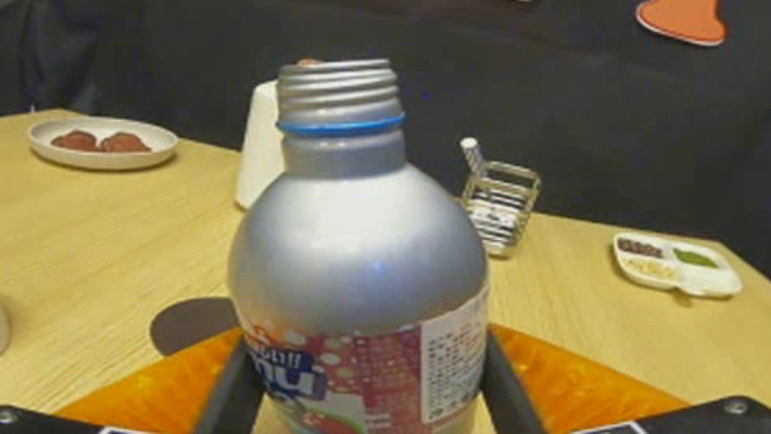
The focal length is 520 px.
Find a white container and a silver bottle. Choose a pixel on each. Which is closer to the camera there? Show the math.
White container: pixel (259, 145), depth: about 53.5 cm
Silver bottle: pixel (360, 292), depth: about 10.0 cm
Comparison: 10.0 < 53.5
Closer: silver bottle
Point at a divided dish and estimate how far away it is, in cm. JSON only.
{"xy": [677, 264], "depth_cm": 53.8}
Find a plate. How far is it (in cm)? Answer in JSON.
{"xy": [103, 142], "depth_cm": 64.2}
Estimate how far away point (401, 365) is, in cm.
10.5
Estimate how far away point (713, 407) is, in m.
0.072
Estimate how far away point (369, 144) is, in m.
0.108
